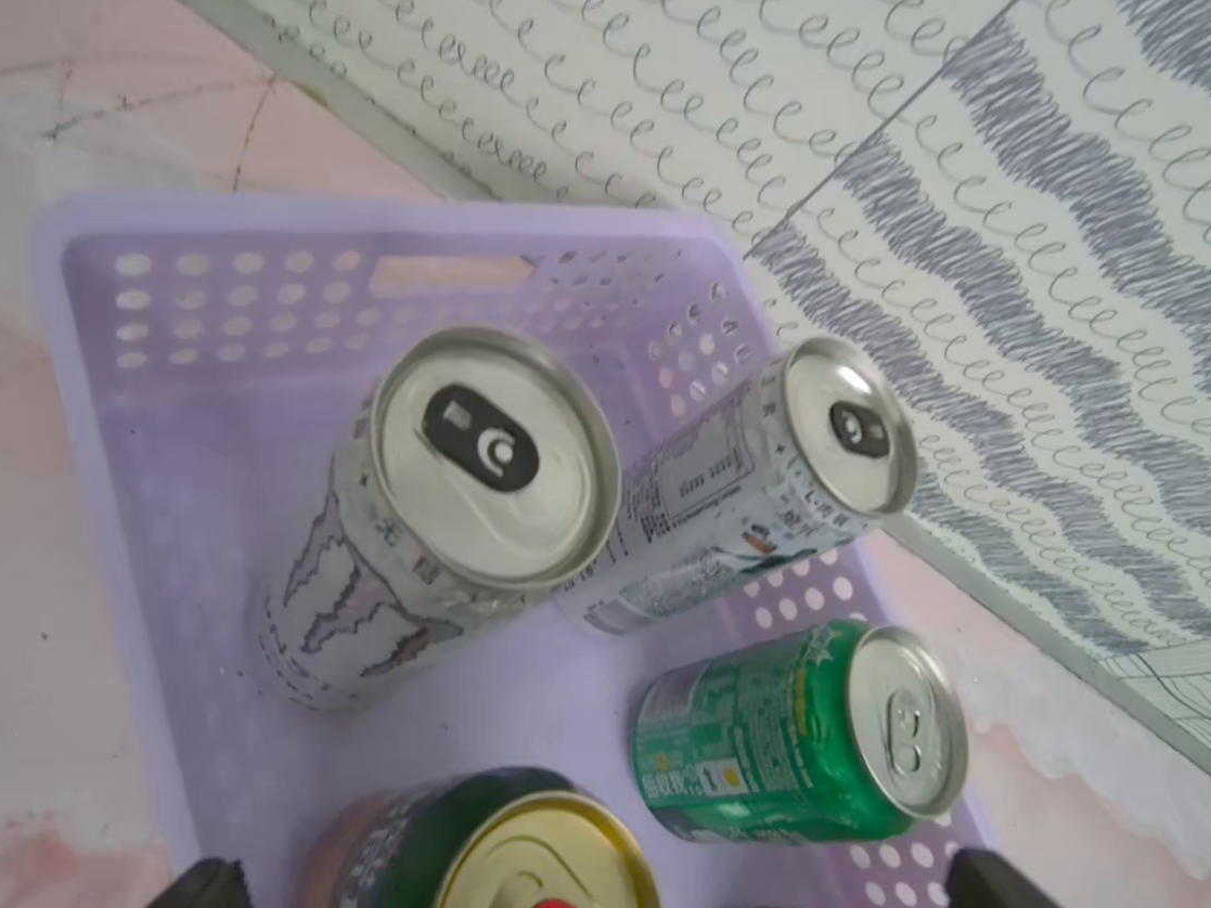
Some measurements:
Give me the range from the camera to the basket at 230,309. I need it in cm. 23.5cm
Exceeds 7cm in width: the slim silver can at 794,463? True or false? false
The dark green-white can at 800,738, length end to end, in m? 0.119m
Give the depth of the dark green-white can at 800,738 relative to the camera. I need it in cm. 22.2cm
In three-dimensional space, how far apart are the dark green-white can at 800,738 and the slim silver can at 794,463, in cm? 8.1cm
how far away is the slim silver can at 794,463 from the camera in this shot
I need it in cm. 20.0cm
